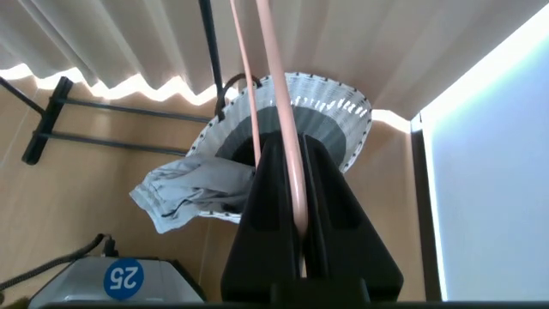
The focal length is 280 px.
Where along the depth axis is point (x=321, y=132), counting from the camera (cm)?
91.8 cm
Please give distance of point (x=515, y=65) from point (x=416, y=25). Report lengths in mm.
280 mm
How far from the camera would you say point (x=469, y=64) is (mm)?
868 mm
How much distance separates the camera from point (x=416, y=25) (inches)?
32.2 in
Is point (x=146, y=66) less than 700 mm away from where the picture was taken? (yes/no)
no
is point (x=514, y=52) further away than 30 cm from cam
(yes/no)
yes
